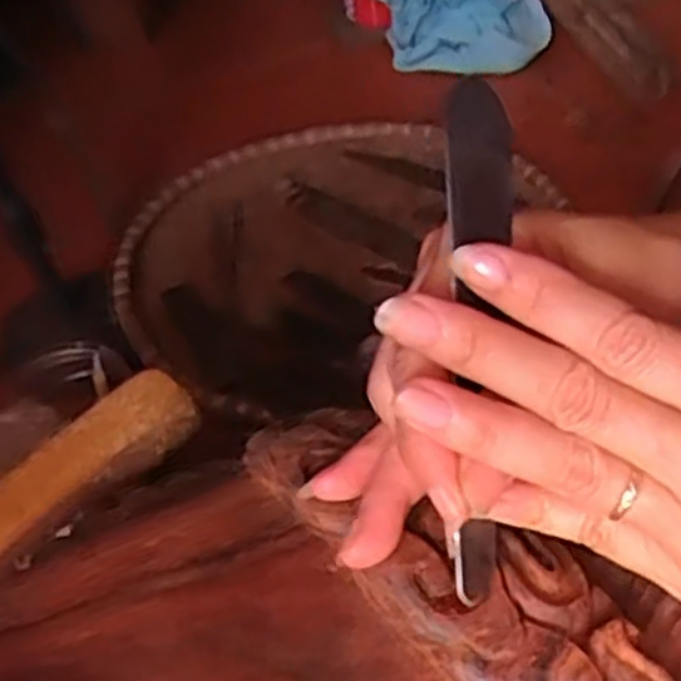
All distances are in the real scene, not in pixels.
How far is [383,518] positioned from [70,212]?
77.3cm

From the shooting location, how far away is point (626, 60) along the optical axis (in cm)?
86.9

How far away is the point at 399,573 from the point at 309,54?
0.84 meters

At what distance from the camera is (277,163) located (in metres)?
0.82

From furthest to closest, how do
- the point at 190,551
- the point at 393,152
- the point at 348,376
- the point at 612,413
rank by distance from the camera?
the point at 393,152
the point at 348,376
the point at 190,551
the point at 612,413

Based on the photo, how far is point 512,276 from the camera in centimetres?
22.6

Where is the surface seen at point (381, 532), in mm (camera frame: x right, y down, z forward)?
(11, 51, 252)

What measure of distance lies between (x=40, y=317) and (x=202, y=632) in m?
0.50

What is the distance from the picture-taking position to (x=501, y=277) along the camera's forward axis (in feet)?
0.75

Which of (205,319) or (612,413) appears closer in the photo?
(612,413)

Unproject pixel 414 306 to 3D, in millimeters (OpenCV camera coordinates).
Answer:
(18, -8, 225)

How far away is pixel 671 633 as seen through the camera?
27.1 centimetres

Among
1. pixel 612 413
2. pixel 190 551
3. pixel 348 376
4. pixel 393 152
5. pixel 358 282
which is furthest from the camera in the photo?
pixel 393 152

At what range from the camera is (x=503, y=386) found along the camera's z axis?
0.23 meters

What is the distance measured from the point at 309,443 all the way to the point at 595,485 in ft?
0.32

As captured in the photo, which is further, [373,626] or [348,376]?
[348,376]

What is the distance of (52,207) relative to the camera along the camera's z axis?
95.0 cm

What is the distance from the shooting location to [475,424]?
22.3cm

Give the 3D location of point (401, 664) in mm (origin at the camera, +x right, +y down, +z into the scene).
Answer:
(16, 87, 249)

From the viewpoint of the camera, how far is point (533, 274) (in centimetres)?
22.5

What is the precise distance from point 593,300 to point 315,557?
0.11 metres

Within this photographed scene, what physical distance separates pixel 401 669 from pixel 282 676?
31mm

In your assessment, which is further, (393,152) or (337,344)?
(393,152)
